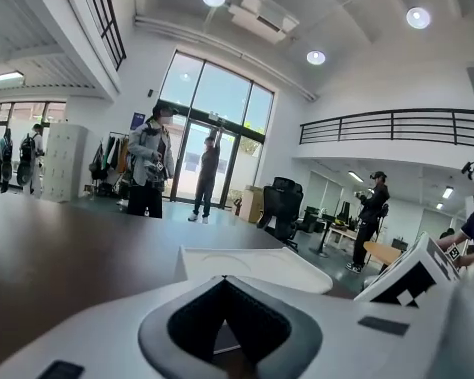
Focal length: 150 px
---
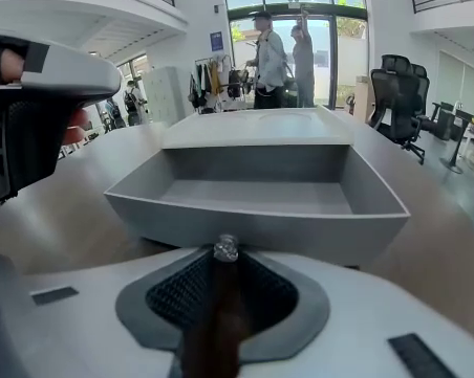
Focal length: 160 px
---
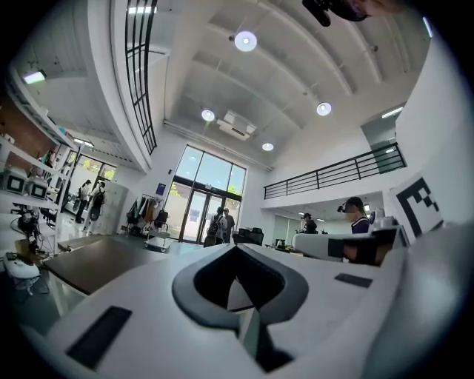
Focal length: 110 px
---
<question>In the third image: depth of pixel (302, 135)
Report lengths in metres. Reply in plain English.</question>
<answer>Its depth is about 5.01 meters.</answer>
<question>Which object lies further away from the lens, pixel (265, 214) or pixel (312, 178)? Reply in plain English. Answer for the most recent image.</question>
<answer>Pixel (265, 214), it's more distant.</answer>
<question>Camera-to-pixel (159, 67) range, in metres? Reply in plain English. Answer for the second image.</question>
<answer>Roughly 3.31 meters.</answer>
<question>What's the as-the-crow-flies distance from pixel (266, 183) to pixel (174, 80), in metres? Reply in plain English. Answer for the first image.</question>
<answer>About 4.34 meters apart.</answer>
